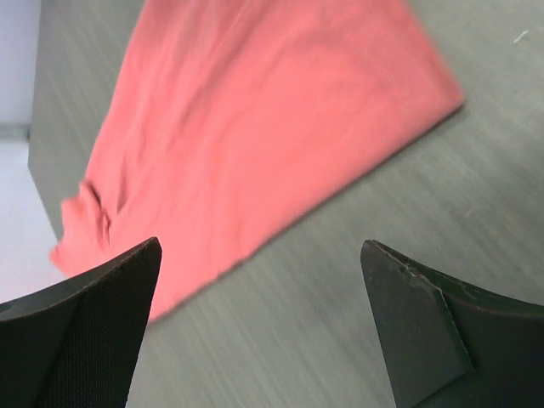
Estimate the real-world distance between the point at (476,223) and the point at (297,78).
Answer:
124 millimeters.
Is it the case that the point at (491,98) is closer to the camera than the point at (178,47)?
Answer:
Yes.
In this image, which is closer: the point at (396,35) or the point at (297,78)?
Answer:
The point at (396,35).
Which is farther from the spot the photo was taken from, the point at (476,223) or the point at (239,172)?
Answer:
The point at (239,172).
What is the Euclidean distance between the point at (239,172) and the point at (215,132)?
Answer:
39 millimeters.
